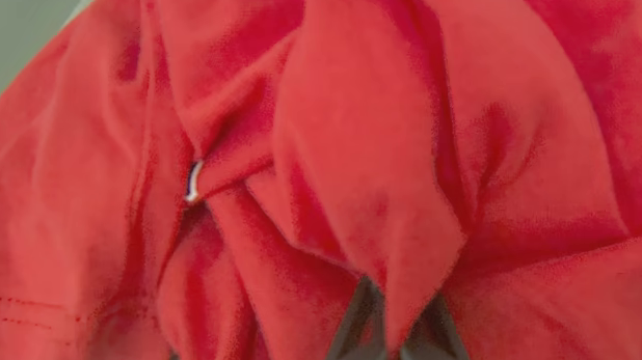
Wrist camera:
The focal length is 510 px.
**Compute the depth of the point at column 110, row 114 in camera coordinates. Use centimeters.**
12.3 centimeters

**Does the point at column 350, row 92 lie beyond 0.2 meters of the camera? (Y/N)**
N

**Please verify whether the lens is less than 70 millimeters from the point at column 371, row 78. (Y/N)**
N

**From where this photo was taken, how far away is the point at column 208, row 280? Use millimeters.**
118 millimeters

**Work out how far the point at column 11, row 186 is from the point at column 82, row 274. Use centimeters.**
4.8 centimeters

